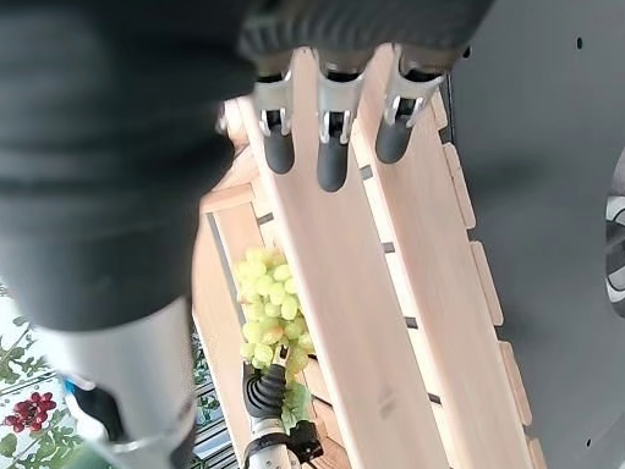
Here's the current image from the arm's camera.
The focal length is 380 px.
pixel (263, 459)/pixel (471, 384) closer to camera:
Pixel (471, 384).
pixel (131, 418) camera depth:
0.069 meters.
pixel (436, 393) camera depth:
0.211 meters.
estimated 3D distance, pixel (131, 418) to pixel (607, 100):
0.481 meters.
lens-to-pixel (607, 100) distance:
0.397 meters.
